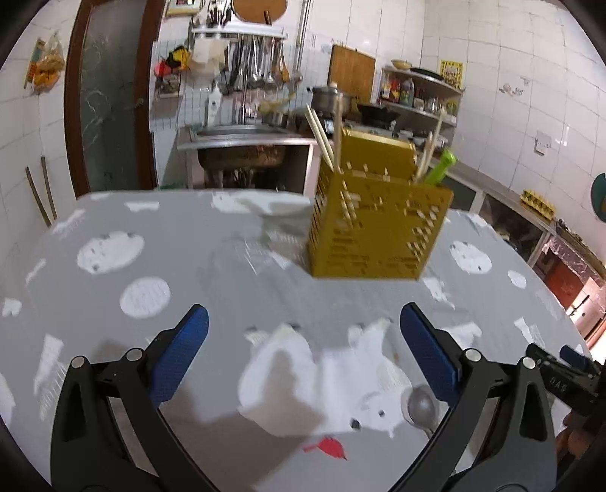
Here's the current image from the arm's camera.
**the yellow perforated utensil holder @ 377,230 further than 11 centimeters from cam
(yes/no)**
Yes.

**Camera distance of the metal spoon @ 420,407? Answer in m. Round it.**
~0.15 meters.

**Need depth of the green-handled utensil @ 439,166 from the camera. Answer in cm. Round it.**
~25 centimeters.

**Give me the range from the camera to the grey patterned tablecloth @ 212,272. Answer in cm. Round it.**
~26 centimeters.

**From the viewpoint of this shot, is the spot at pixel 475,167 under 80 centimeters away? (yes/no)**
No.

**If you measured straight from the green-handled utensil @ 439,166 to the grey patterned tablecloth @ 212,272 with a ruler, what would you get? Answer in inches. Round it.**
~12 inches.

